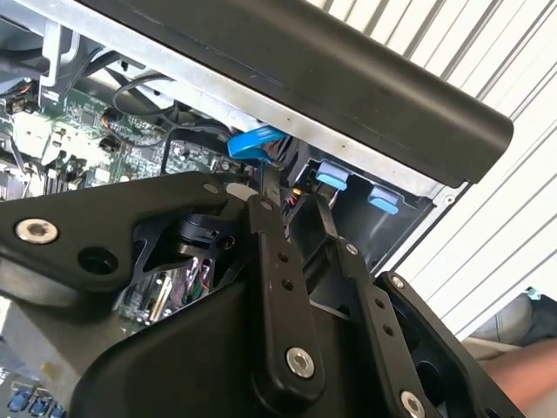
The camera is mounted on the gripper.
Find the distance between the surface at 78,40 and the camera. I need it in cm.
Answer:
17.1
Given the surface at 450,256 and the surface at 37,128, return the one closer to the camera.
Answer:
surface at 37,128
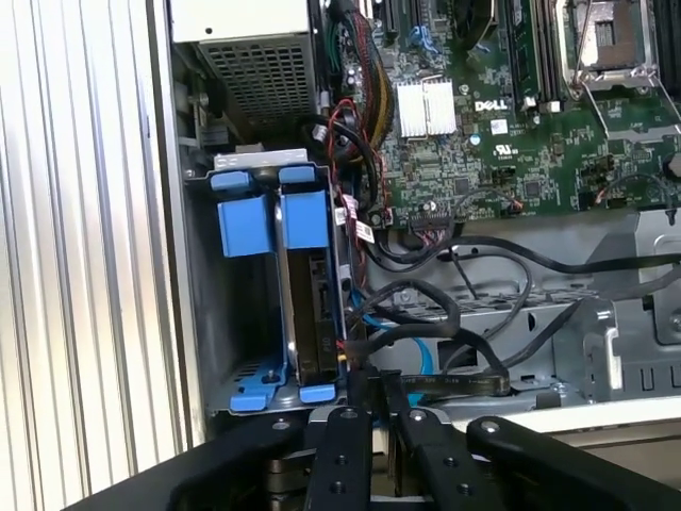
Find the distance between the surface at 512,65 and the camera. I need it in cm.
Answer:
34.2
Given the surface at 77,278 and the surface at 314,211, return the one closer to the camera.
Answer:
surface at 314,211
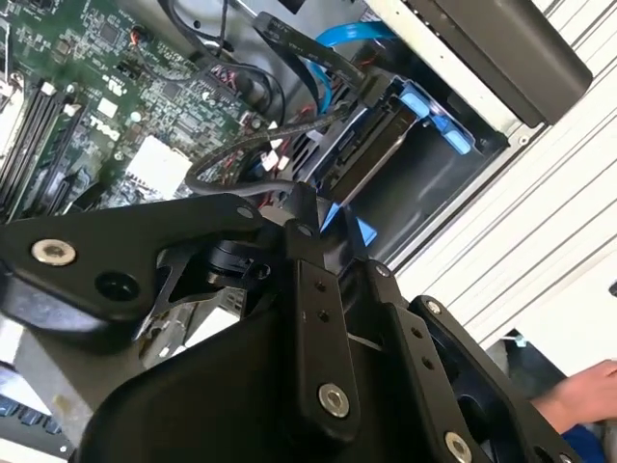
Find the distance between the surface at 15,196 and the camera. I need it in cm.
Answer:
34.4
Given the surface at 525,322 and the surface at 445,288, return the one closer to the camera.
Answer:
surface at 445,288
